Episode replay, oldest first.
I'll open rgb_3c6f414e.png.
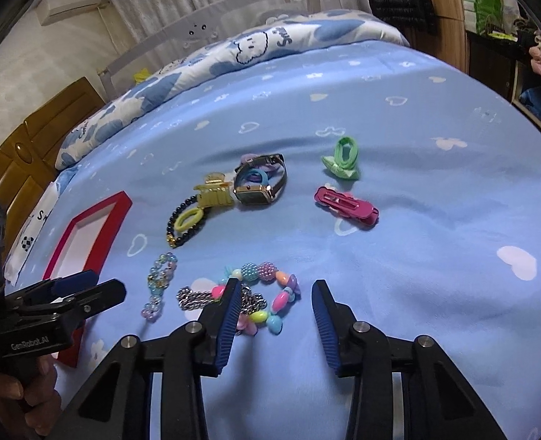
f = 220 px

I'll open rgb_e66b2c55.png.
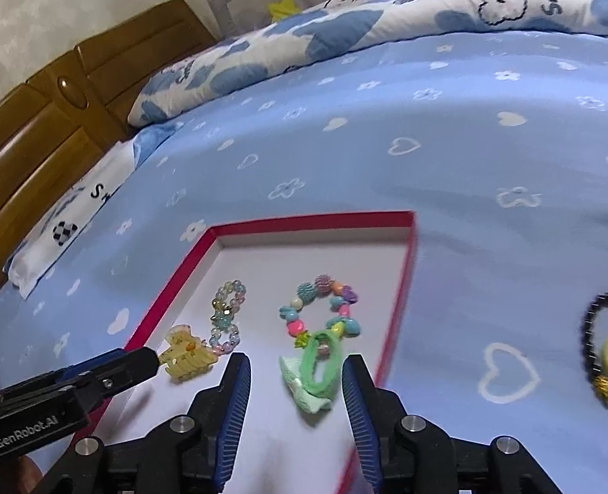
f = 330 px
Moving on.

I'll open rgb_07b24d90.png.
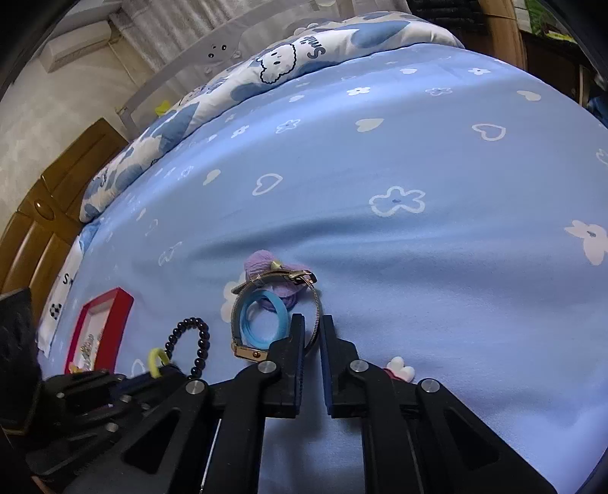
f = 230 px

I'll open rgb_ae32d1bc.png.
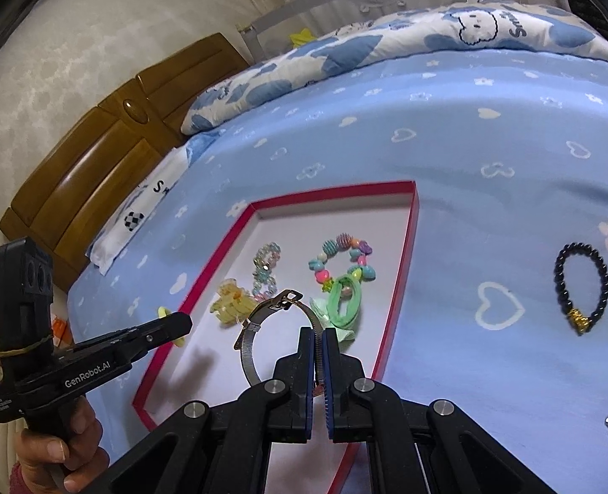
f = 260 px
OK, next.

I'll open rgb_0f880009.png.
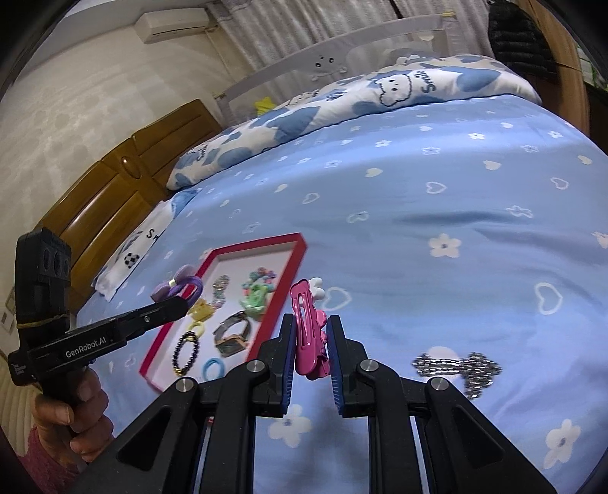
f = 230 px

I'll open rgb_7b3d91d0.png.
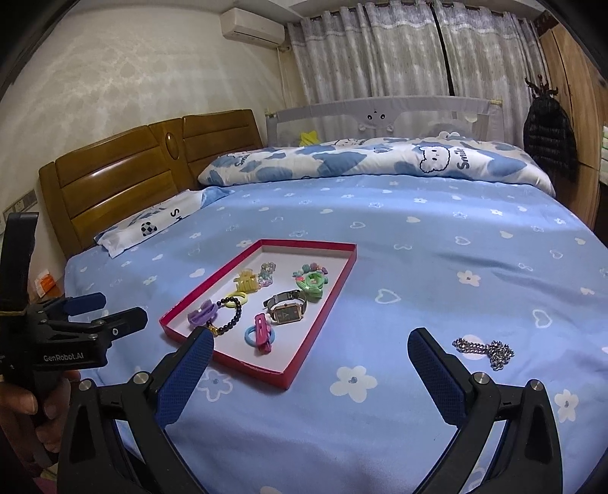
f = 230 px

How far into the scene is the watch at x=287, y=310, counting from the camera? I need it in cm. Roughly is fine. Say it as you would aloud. Twenty-nine centimetres.
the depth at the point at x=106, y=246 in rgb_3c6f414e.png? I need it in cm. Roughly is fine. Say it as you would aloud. Twenty-six centimetres.
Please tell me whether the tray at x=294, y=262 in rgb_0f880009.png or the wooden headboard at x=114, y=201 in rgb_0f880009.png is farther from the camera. The wooden headboard.
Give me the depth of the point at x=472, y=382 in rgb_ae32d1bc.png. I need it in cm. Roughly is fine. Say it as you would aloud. Eleven centimetres.
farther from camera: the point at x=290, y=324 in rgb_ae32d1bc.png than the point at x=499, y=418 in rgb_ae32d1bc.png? Yep.
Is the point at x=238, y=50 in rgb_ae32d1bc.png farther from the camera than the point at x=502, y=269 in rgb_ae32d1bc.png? Yep.
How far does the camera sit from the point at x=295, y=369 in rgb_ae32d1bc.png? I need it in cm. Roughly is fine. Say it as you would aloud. Nine centimetres.
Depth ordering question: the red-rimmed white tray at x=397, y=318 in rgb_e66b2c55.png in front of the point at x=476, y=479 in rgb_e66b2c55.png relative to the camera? Nope.
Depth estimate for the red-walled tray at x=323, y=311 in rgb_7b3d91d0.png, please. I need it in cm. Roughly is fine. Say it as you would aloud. Twenty-eight centimetres.
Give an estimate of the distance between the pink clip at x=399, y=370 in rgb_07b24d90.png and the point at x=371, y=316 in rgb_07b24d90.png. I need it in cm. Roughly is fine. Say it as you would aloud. Three centimetres.
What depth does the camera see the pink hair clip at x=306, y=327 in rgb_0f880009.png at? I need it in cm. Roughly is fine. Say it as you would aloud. Twelve centimetres.
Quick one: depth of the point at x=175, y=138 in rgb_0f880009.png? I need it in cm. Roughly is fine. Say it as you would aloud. One hundred thirty-one centimetres.
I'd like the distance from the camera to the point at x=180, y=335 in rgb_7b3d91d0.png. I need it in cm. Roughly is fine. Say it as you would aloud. Twenty-five centimetres.
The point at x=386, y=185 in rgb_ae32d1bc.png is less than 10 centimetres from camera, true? Nope.
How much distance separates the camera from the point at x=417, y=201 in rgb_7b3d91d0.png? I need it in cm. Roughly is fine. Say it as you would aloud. Sixty-three centimetres.
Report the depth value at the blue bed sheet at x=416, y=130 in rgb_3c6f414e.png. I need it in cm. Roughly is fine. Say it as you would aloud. Twenty-one centimetres.
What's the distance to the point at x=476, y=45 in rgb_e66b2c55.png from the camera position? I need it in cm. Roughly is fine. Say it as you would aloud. Fifty-three centimetres.
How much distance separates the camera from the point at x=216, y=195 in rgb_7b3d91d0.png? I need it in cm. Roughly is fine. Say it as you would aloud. One hundred seven centimetres.
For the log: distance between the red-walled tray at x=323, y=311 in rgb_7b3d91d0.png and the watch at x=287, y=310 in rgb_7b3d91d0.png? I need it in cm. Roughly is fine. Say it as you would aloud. Five centimetres.
